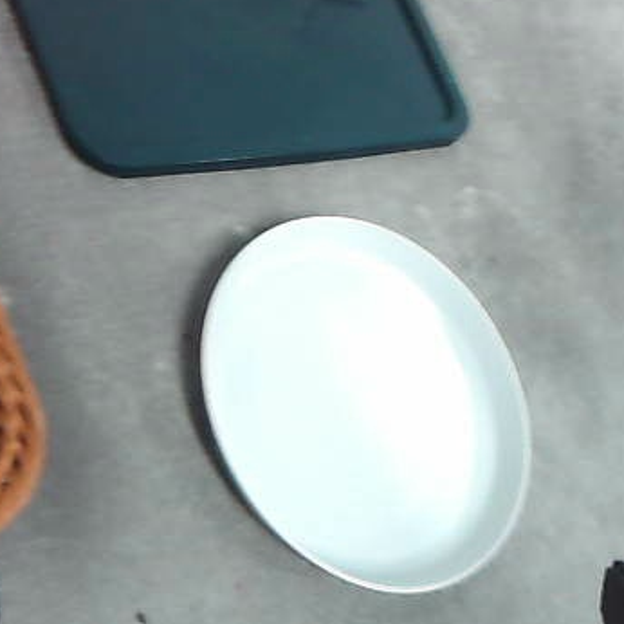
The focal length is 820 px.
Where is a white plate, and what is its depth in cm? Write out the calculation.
Position in the image: (365, 392)
Edges: (267, 231), (463, 576)
Size in pixels = √((463 − 267)² + (576 − 231)²) = 397 px
Real size ≈ 18.9 cm
Distance = focal length × real size / size in pixels = 820 × 18.9 / 397 = 39.0 cm
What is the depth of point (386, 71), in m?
0.507
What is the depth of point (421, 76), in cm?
52.3
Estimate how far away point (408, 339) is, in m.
0.435
